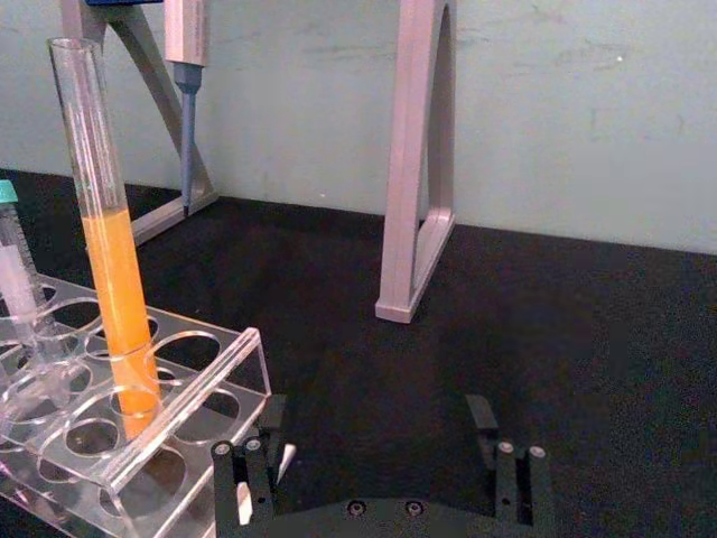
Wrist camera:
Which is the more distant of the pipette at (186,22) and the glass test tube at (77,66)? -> pipette
